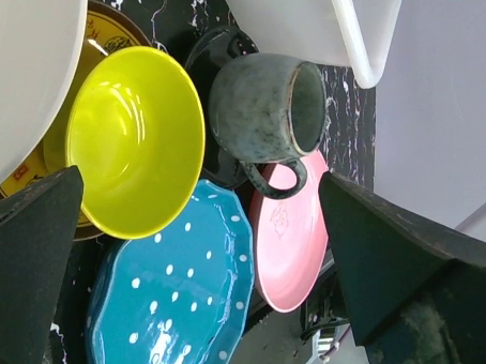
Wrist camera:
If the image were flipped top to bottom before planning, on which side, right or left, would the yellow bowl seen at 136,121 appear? left
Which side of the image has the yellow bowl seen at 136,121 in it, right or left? left
